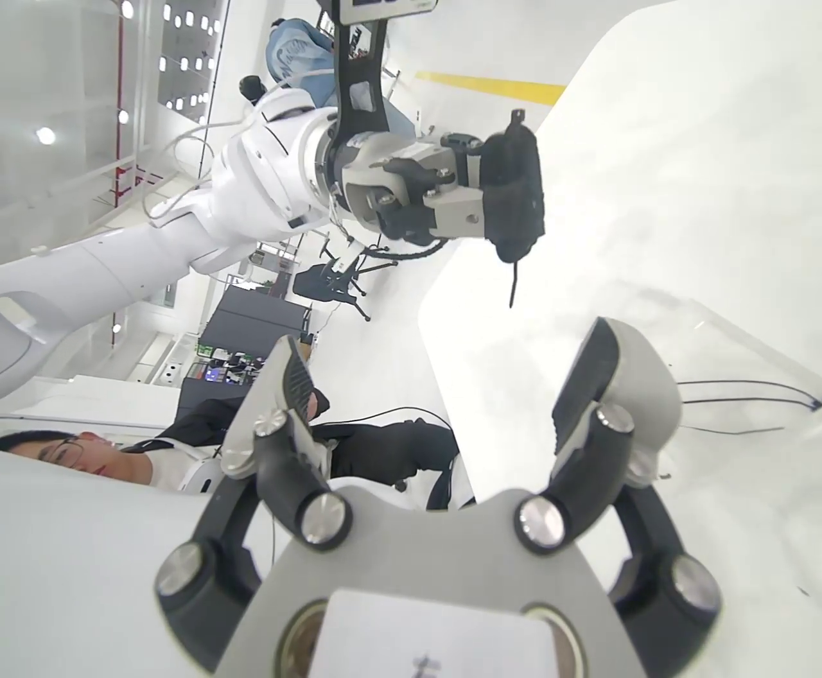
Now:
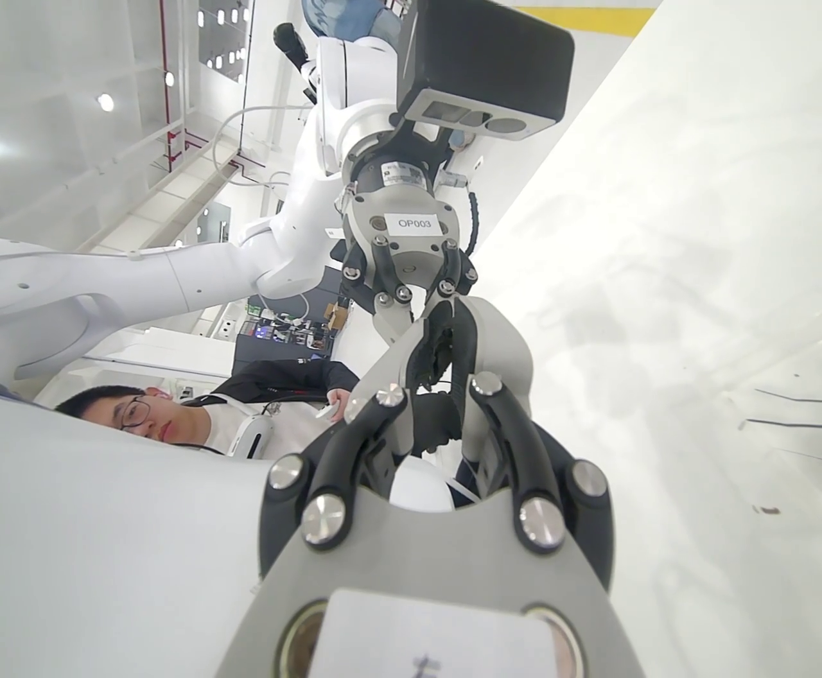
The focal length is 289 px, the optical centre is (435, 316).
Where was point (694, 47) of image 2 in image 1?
[589, 124]
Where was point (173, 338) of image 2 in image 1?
[102, 385]
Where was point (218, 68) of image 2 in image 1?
[178, 109]
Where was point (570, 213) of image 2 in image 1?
hidden
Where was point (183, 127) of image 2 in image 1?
[134, 163]
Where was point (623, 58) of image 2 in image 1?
[541, 129]
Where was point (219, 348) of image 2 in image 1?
[159, 396]
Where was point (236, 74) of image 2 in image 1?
[197, 116]
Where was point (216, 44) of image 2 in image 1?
[178, 87]
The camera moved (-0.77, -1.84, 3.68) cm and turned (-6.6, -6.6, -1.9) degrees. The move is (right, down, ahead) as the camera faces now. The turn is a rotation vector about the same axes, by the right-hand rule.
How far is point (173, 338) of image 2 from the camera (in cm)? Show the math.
In image 1: (102, 385)
Lens distortion: small
Without the rotation = (102, 385) rotated by (6.6, 6.6, 1.9) degrees = (174, 336)
Shift in y = 336 - 338 = -2 px, too small to triangulate
Depth ≈ 405.4 cm
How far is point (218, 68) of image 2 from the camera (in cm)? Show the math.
In image 1: (178, 109)
Lens distortion: small
Without the rotation = (178, 109) rotated by (6.6, 6.6, 1.9) degrees = (220, 69)
Shift in x = 220 - 218 = 2 px, too small to triangulate
Depth ≈ 491.1 cm
